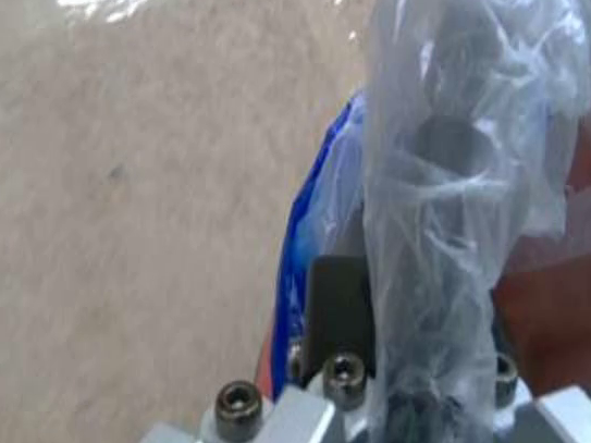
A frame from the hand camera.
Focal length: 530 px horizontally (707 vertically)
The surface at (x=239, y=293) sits 44.8 cm from the camera.
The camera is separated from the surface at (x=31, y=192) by 43.8 cm.
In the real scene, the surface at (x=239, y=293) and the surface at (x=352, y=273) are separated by 33.7 cm, point to point.
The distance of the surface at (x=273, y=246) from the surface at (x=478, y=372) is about 37.8 cm.
